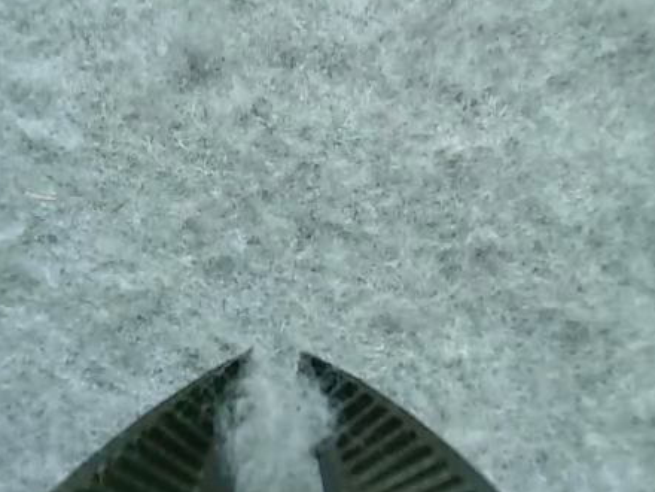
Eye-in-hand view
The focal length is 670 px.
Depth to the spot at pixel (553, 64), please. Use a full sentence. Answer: From where the picture was taken, the spot at pixel (553, 64) is about 0.148m away.
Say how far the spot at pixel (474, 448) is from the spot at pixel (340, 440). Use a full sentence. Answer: The distance of the spot at pixel (474, 448) from the spot at pixel (340, 440) is about 0.043m.
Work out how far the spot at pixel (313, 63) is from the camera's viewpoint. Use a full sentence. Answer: The distance from the camera to the spot at pixel (313, 63) comes out to 0.147m.
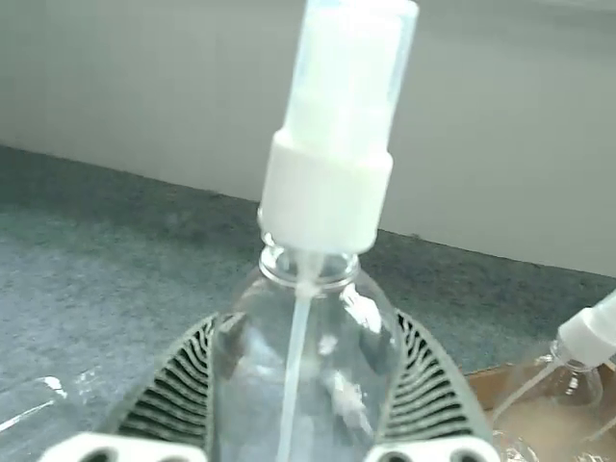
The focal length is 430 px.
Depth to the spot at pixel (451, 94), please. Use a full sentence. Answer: From where the picture was taken, the spot at pixel (451, 94) is about 0.396m away.
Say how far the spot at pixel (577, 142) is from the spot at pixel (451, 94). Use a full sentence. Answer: The distance of the spot at pixel (577, 142) from the spot at pixel (451, 94) is about 0.117m.
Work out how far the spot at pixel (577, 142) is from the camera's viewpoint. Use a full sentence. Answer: The distance from the camera to the spot at pixel (577, 142) comes out to 0.384m.
